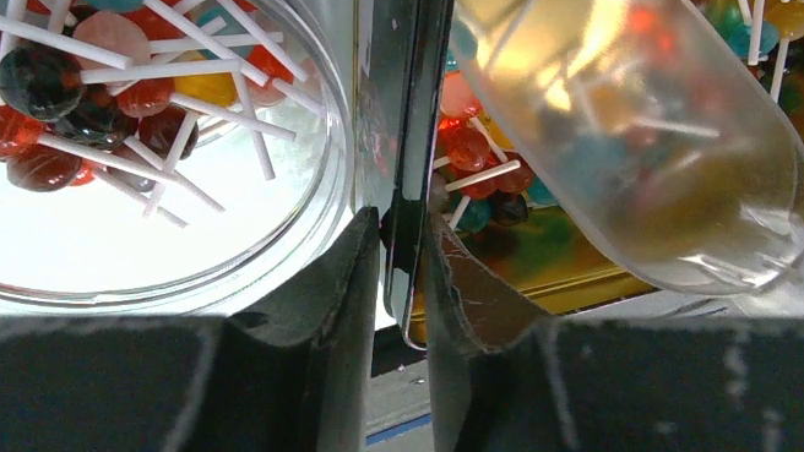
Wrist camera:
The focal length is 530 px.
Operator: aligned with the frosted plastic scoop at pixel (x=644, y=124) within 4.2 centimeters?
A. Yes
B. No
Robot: B
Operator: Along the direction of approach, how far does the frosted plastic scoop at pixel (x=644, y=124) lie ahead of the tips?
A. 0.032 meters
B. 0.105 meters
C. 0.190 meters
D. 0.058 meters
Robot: A
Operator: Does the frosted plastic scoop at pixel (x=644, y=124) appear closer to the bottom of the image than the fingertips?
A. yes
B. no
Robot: B
